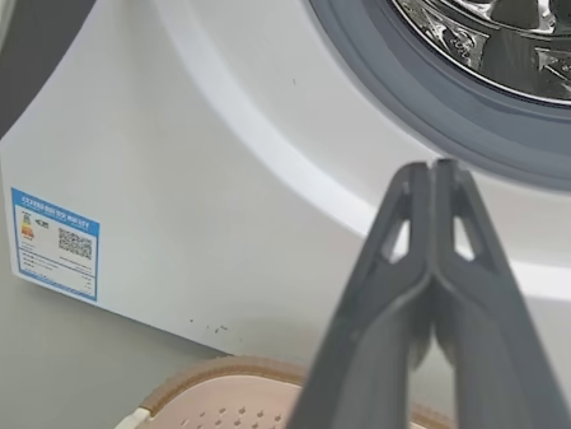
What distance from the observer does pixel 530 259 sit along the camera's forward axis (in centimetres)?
41.8

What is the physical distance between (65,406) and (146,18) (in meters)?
0.34

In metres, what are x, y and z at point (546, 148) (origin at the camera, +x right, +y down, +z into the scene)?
(0.158, -0.039, 0.366)

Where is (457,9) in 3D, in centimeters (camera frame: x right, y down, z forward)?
(19.6, -24.0, 70.4)

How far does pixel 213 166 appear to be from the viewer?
17.02 inches

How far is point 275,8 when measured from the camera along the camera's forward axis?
35.9cm

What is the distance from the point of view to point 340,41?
14.01 inches

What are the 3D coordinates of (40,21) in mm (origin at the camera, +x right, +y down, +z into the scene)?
(-103, -83, 292)

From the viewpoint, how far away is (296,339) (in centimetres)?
54.0

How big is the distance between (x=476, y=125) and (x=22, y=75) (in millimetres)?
235

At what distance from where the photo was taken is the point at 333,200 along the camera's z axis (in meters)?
0.43

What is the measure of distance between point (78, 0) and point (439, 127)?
0.20 meters

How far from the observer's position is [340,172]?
0.43 m

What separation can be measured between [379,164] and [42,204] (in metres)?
0.26

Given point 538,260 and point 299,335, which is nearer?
point 538,260

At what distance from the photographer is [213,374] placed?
448 millimetres

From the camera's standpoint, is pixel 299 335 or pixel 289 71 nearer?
pixel 289 71

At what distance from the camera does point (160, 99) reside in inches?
16.01

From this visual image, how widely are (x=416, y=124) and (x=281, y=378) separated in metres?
0.20

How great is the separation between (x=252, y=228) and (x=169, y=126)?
9.2 cm

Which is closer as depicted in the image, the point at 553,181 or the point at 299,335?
the point at 553,181
